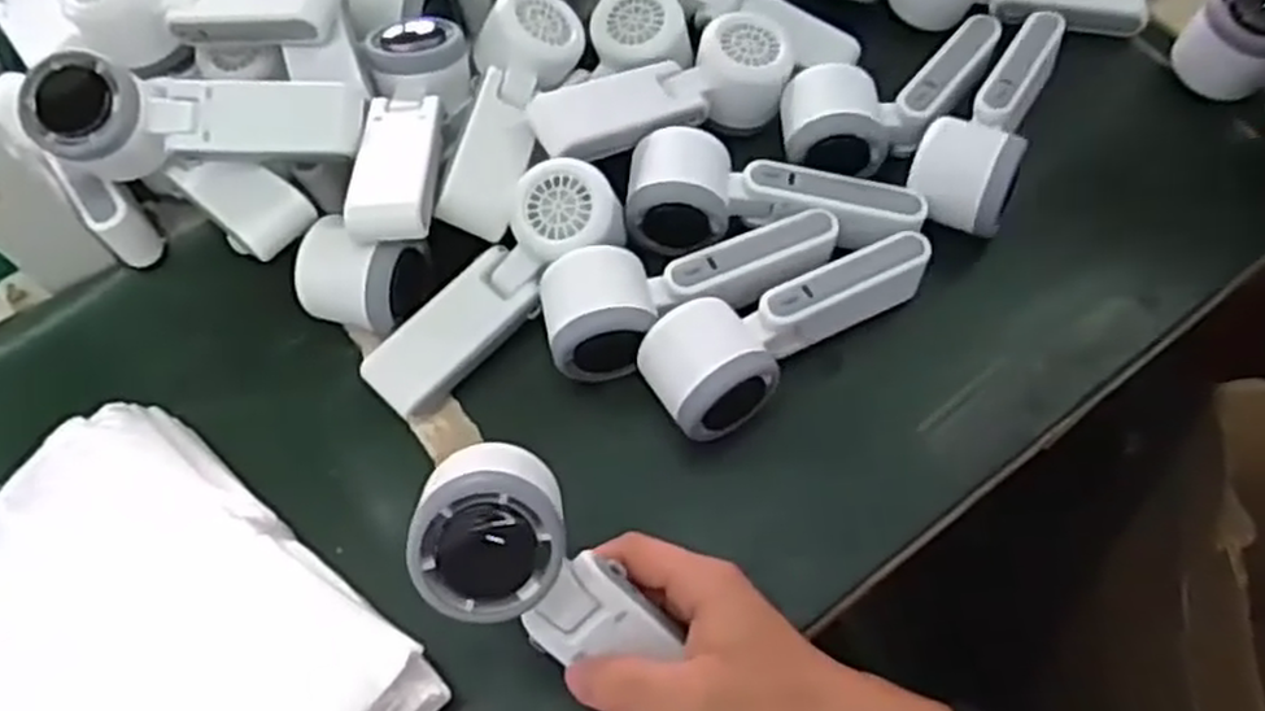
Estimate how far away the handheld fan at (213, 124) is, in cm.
51.3
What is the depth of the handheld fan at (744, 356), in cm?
50.9
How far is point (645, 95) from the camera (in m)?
0.544
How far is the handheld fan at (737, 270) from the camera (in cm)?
52.1
